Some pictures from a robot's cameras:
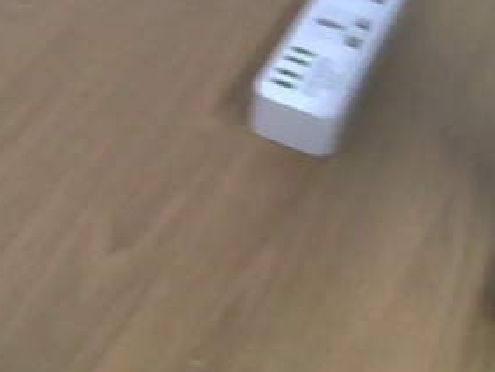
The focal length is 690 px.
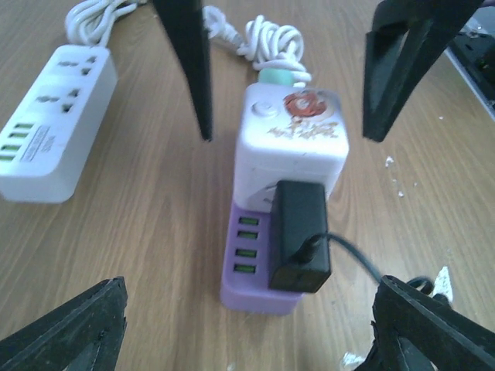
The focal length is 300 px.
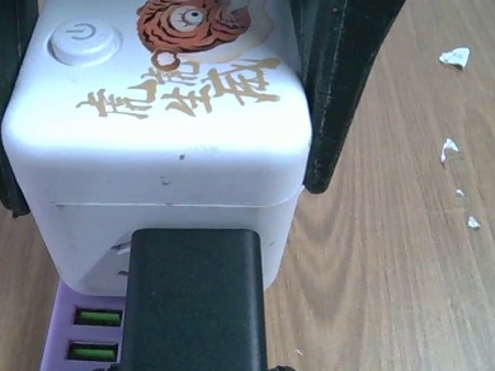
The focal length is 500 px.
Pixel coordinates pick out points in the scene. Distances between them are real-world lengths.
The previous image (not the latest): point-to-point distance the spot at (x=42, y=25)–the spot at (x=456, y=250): 0.488 m.
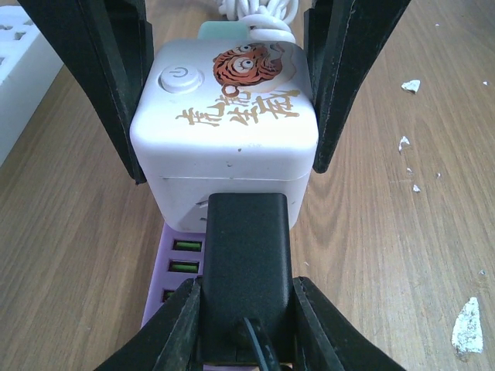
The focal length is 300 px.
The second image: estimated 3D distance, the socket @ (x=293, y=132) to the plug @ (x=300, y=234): 0.051 m.
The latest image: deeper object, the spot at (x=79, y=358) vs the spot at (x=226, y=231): The spot at (x=79, y=358).
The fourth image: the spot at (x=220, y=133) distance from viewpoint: 0.086 m.
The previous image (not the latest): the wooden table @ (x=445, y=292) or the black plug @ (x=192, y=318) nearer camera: The black plug.
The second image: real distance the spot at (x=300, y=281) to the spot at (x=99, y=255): 0.136 m.
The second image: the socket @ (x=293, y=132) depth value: 0.153 m.
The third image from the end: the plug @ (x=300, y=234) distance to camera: 0.142 m.
